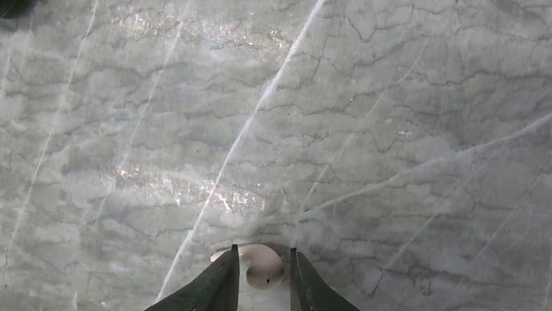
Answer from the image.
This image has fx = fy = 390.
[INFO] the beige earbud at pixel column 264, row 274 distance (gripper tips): 8 mm
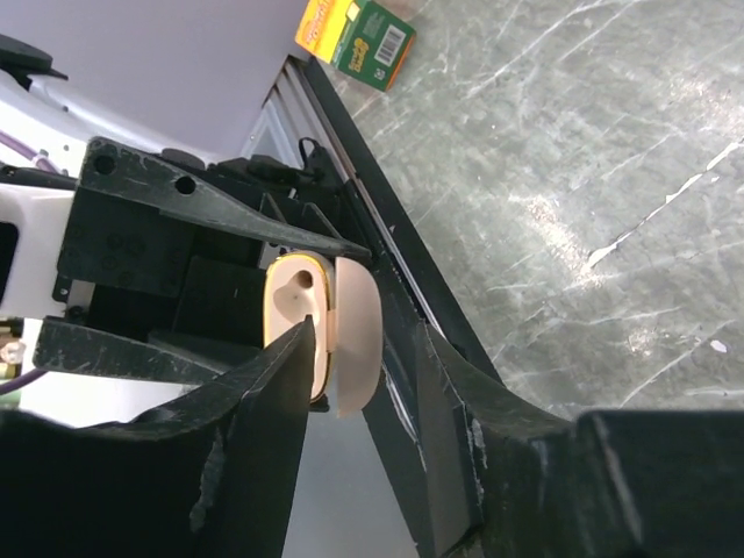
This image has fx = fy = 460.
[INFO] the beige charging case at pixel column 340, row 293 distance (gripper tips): 18 mm
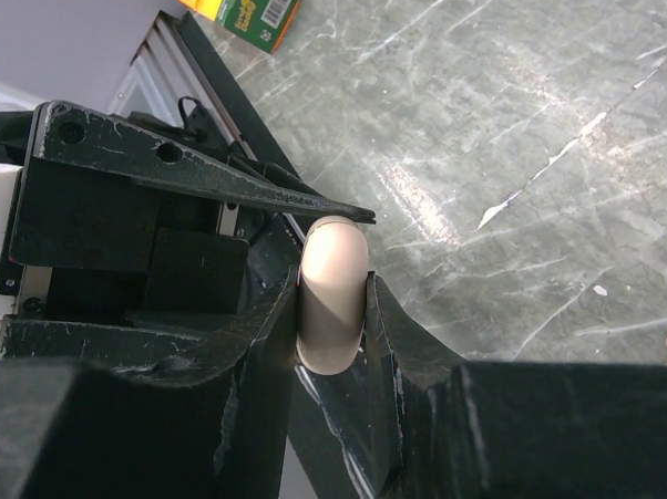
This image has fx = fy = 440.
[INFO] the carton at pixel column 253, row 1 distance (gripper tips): 384 mm
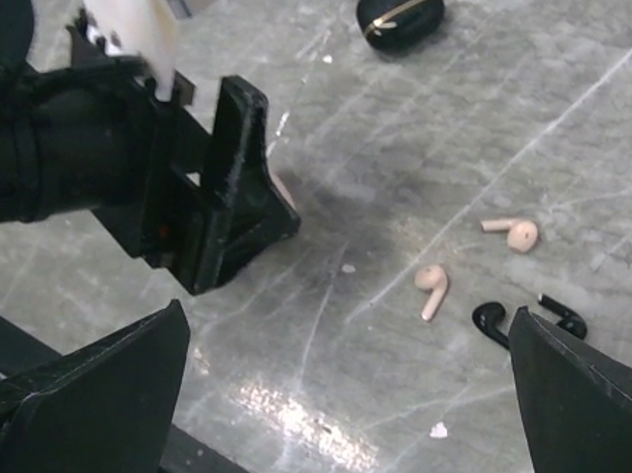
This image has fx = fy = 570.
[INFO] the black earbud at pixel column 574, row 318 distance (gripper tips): 190 mm
